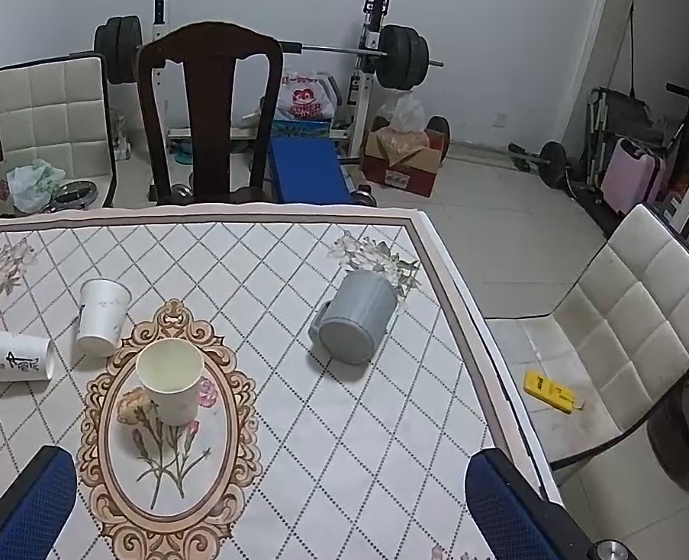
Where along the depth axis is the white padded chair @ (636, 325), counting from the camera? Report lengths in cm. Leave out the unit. 97.6
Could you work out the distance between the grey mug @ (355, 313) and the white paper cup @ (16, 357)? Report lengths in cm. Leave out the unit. 42.9
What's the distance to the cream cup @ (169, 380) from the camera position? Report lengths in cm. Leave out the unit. 45.5
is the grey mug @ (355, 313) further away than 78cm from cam No.
